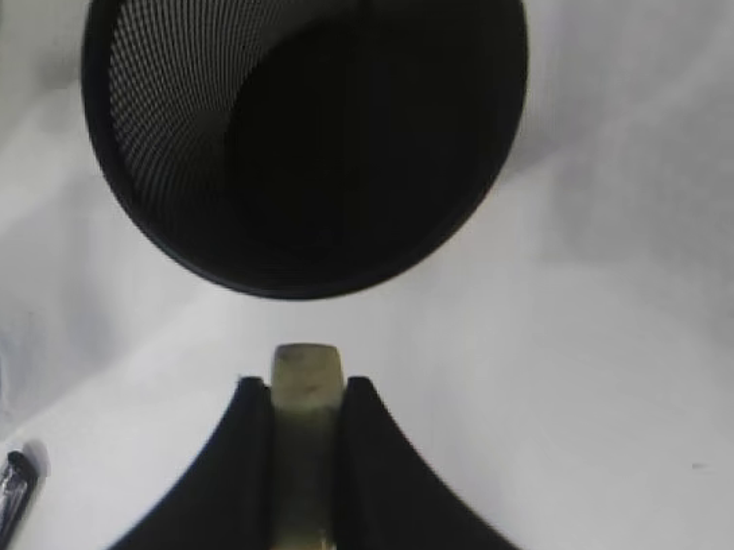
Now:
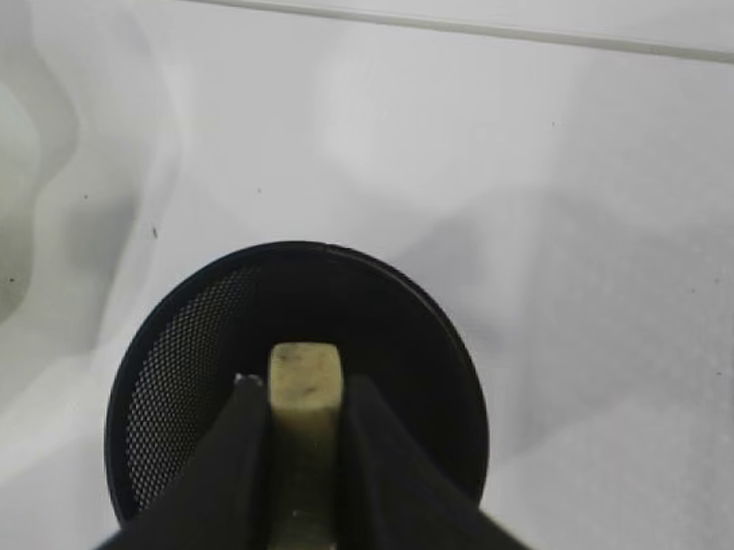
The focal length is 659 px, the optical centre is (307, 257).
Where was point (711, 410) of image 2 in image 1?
out of view
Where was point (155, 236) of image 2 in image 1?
out of view
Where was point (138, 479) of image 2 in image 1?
[131, 149]
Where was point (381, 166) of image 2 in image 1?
out of view
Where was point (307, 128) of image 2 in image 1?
out of view
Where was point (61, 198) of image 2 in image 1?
out of view
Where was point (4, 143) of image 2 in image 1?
out of view
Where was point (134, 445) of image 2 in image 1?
[122, 114]
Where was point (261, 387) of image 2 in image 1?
on the gripper
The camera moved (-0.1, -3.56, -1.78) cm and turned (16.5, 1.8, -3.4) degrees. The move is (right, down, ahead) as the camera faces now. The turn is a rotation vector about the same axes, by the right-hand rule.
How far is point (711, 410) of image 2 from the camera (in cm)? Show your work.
Same point in image 1: out of view, so can't triangulate
Depth ≈ 22.5 cm
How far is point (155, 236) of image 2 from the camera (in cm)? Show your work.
Same point in image 1: out of view, so can't triangulate
Depth ≈ 27.2 cm
